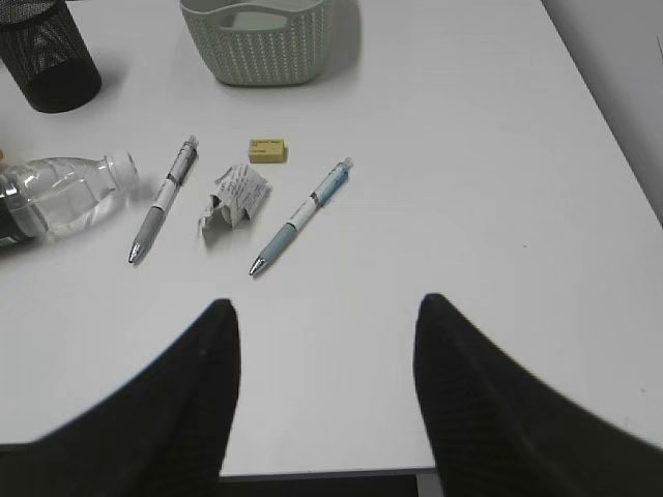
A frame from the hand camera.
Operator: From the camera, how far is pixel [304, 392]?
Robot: 13.3 inches
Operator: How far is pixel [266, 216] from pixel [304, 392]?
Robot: 6.1 inches
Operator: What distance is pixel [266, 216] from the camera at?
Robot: 17.0 inches
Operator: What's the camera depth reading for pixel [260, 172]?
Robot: 18.3 inches
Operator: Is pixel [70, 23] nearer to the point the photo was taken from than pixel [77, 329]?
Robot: no
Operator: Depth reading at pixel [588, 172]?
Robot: 17.5 inches
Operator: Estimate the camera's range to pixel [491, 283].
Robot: 15.0 inches
